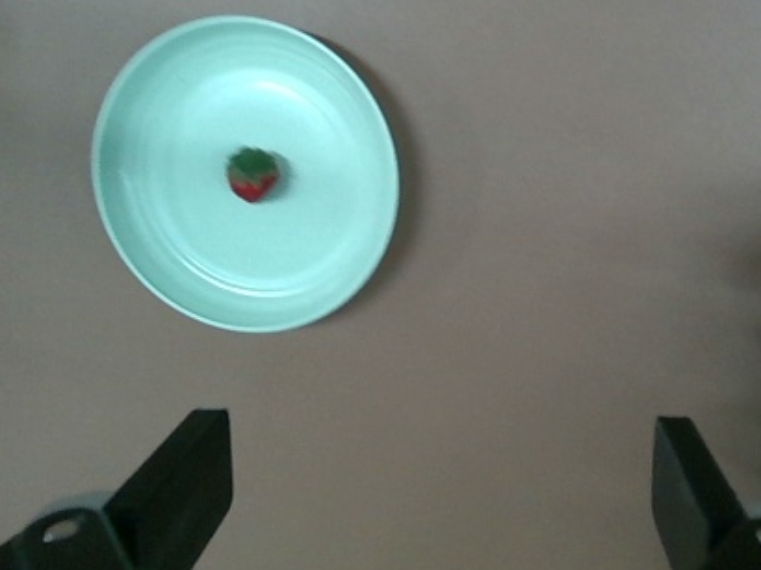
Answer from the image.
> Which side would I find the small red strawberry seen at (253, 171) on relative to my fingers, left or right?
left
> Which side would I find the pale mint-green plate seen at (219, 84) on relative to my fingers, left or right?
left
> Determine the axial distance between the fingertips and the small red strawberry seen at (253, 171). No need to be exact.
~282 mm
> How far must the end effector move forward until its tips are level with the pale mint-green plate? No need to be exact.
~304 mm
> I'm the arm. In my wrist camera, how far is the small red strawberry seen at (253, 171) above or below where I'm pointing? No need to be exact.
up 45 mm
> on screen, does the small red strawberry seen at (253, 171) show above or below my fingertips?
above
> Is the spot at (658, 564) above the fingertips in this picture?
no
